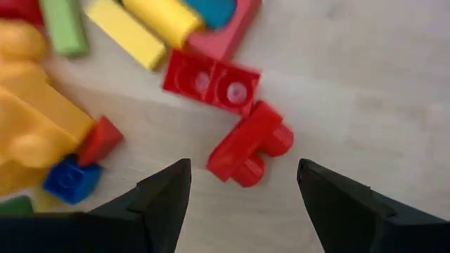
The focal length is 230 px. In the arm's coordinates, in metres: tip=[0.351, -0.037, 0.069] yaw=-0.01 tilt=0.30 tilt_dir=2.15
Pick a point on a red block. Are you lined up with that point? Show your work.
Red block: at (260, 134)
Going straight down, the gripper lands at: (253, 144)
Offset right in the picture ≈ 0.005 m
Offset up in the picture ≈ 0.007 m
Picture right, in the arm's axes = (cos(yaw), sin(yaw)) = (cos(-0.01), sin(-0.01)) = (1.000, -0.010)
Picture up, in the arm's axes = (-sin(yaw), cos(yaw)) = (0.010, 1.000)
Move = offset right * picture right + offset up * picture up = 0.005 * (1.000, -0.010) + 0.007 * (0.010, 1.000) = (0.005, 0.007) m
New position = tip + move = (0.351, -0.037) + (0.005, 0.007) = (0.356, -0.030) m
Length of the move = sqrt(0.005^2 + 0.007^2) = 0.009 m
Lined up (within 0.02 m)? 0.009 < 0.02, so yes
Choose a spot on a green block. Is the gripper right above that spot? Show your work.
Green block: at (71, 35)
Going straight down, the gripper lands at: (253, 144)
Offset right in the picture ≈ -0.158 m
Offset up in the picture ≈ 0.087 m
Picture right, in the arm's axes = (cos(yaw), sin(yaw)) = (cos(-0.01), sin(-0.01)) = (1.000, -0.010)
Picture up, in the arm's axes = (-sin(yaw), cos(yaw)) = (0.010, 1.000)
Move = offset right * picture right + offset up * picture up = -0.158 * (1.000, -0.010) + 0.087 * (0.010, 1.000) = (-0.157, 0.089) m
New position = tip + move = (0.351, -0.037) + (-0.157, 0.089) = (0.194, 0.052) m
Length of the move = sqrt((-0.157)^2 + 0.089^2) = 0.180 m
Lined up (within 0.02 m)? 0.180 >= 0.02, so no
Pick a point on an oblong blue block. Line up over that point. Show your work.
Oblong blue block: at (216, 10)
Going straight down, the gripper lands at: (253, 144)
Offset right in the picture ≈ -0.029 m
Offset up in the picture ≈ 0.097 m
Picture right, in the arm's axes = (cos(yaw), sin(yaw)) = (cos(-0.01), sin(-0.01)) = (1.000, -0.010)
Picture up, in the arm's axes = (-sin(yaw), cos(yaw)) = (0.010, 1.000)
Move = offset right * picture right + offset up * picture up = -0.029 * (1.000, -0.010) + 0.097 * (0.010, 1.000) = (-0.028, 0.097) m
New position = tip + move = (0.351, -0.037) + (-0.028, 0.097) = (0.323, 0.060) m
Length of the move = sqrt((-0.028)^2 + 0.097^2) = 0.101 m
Lined up before the move (within 0.02 m)? 0.101 >= 0.02, so no
